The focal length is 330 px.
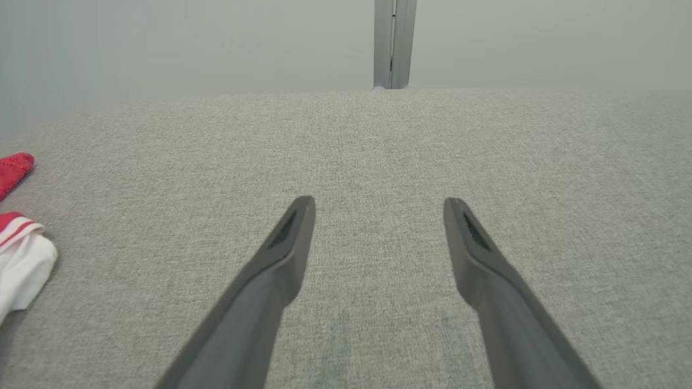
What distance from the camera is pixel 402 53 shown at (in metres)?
0.610

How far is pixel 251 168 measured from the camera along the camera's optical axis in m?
0.227

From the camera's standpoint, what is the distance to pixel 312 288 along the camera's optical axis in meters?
0.155

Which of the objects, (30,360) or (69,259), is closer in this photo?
(30,360)

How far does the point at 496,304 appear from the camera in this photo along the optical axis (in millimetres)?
67

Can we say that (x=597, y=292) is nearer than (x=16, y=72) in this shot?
Yes

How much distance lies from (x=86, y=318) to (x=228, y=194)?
0.303 feet

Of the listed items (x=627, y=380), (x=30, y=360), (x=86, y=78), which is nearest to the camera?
(x=627, y=380)

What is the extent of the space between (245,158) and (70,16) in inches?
22.55

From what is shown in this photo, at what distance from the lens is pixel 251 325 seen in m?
0.068

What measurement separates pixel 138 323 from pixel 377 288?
10.8 centimetres

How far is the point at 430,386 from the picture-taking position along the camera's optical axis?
0.401ft

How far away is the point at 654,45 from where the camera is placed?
0.601 metres

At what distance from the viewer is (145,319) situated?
0.149m

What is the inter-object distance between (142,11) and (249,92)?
0.693 feet

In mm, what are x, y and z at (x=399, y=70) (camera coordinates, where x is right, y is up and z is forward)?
(107, 248, 631)

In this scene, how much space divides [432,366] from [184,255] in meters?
0.132

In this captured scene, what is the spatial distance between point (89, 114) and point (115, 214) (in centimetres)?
19.3

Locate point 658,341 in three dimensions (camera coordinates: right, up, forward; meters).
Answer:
(0.136, -0.065, 0.127)

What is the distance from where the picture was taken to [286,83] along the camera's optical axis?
0.640 metres

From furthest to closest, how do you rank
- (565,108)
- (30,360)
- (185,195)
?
(565,108)
(185,195)
(30,360)

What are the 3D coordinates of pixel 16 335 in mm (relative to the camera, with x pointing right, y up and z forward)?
(-148, -63, 146)

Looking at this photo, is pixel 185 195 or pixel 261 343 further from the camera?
pixel 185 195
